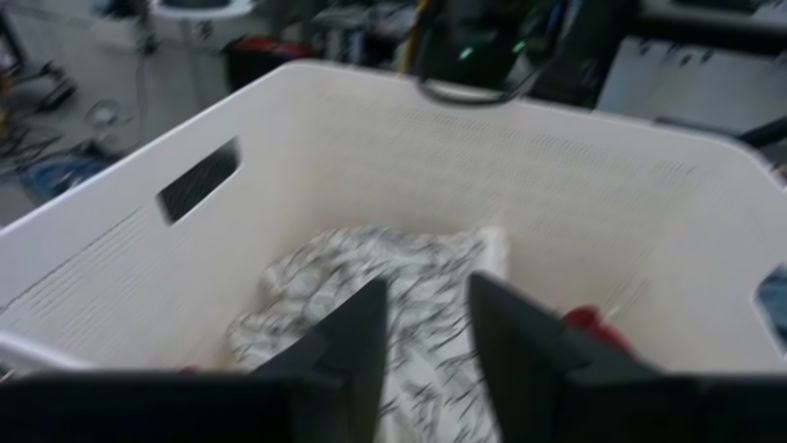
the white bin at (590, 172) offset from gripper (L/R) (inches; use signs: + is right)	+6.2
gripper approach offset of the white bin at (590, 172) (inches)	9.6
